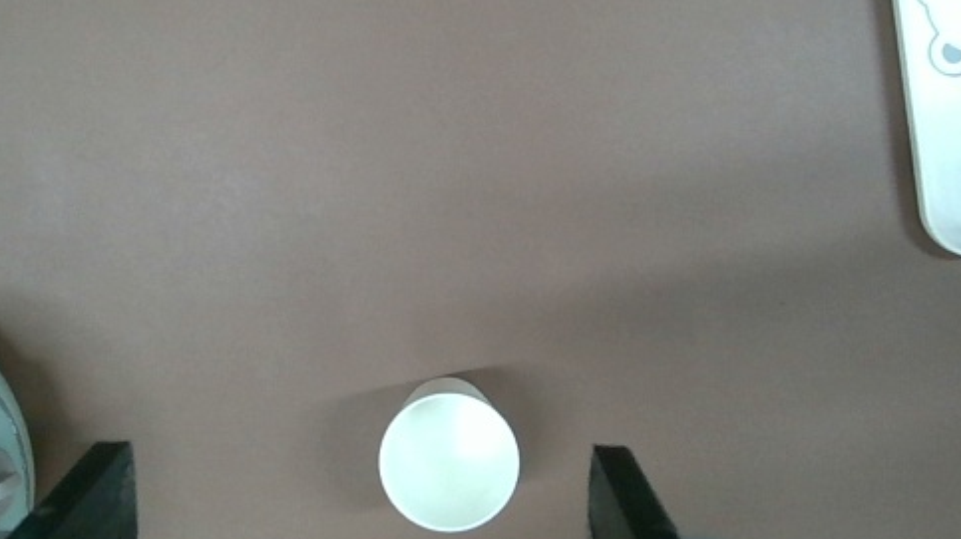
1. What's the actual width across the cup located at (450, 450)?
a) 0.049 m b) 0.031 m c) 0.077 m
c)
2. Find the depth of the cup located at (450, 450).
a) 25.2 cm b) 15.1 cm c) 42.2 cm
c)
